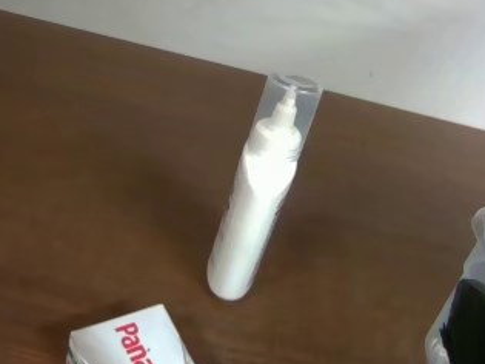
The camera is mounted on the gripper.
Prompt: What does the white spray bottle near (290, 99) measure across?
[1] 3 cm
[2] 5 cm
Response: 1

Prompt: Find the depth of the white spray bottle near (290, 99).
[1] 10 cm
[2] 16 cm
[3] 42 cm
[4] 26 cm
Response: 4

